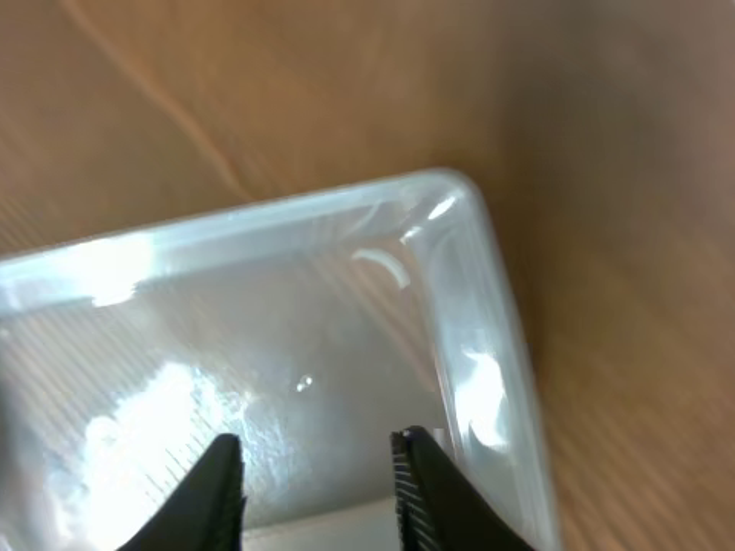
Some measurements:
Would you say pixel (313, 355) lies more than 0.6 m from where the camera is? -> no
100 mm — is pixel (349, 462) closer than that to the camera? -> no
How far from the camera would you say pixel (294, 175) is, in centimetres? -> approx. 31.6 cm
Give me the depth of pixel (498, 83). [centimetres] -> approx. 33.7 cm
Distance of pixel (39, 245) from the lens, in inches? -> approx. 11.6 in
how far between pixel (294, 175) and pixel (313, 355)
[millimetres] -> approx. 115 mm
